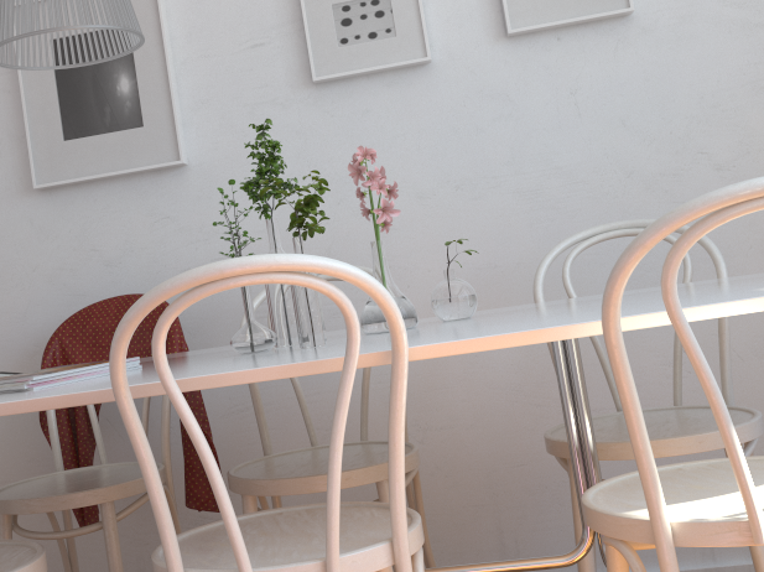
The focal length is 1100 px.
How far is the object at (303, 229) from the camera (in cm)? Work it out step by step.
Endpoints: (305, 176), (303, 347)
True span ≈ 28.6 cm
Span in the image = √((305 − 303)² + (347 − 176)²) = 171 px
Depth = focal length × true span ÷ span in the image = 1100 × 28.6 ÷ 171 = 184.0 cm
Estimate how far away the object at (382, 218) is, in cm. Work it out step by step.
Endpoints: (371, 148), (387, 330)
True span ≈ 33.7 cm
Span in the image = √((387 − 371)² + (330 − 148)²) = 183 px
Depth = focal length × true span ÷ span in the image = 1100 × 33.7 ÷ 183 = 202.6 cm
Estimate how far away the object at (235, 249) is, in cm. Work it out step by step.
Endpoints: (222, 186), (254, 352)
True span ≈ 30.0 cm
Span in the image = √((254 − 222)² + (352 − 186)²) = 169 px
Depth = focal length × true span ÷ span in the image = 1100 × 30.0 ÷ 169 = 195.3 cm
